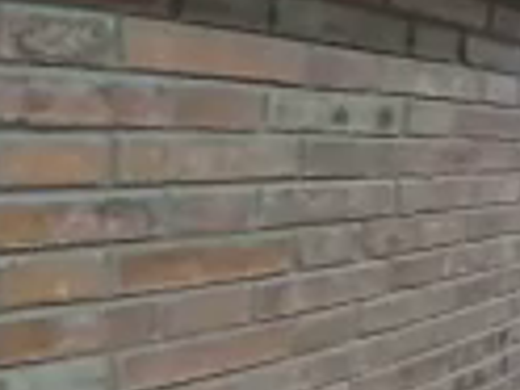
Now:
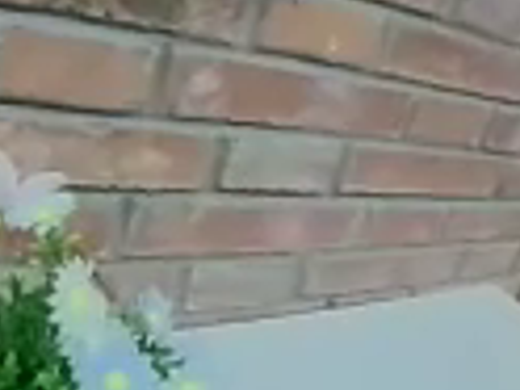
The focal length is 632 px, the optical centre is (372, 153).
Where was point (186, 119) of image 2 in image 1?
out of view
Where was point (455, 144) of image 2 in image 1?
[222, 327]
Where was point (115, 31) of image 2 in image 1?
out of view
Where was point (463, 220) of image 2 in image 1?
[267, 383]
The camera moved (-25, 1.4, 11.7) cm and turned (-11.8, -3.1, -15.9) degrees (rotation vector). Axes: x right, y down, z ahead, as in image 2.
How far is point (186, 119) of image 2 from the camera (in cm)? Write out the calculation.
Same point in image 1: out of view, so can't triangulate
Depth by eye: about 44.3 cm
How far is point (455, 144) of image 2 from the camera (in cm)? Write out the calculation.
Same point in image 1: (222, 327)
Lens distortion: too large to triangulate
Depth by eye: about 64.3 cm
